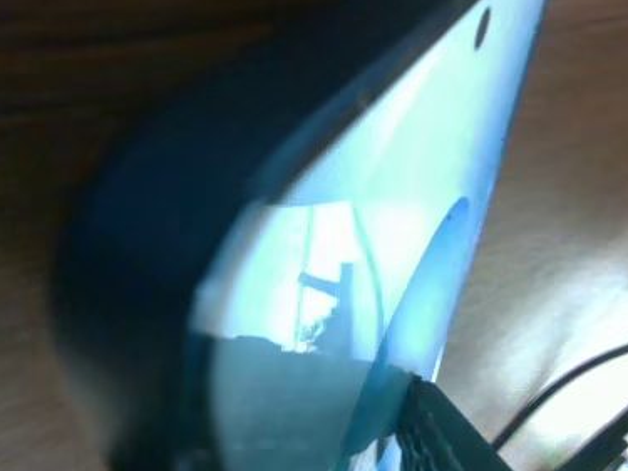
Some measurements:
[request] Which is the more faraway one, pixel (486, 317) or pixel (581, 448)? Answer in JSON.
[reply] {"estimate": "pixel (581, 448)"}
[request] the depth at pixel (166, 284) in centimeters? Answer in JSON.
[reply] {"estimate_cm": 5.4}
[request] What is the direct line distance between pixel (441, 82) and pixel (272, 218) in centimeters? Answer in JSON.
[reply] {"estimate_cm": 2.7}
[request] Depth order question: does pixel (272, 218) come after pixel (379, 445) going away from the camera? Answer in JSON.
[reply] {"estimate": false}
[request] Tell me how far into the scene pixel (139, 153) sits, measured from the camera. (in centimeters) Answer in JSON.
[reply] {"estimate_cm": 5.7}
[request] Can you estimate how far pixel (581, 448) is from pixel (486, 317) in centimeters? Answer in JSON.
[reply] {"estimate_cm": 47.6}
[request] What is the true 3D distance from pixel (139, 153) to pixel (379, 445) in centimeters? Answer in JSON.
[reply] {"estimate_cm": 6.6}
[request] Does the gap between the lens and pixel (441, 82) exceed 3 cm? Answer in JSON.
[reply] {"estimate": true}
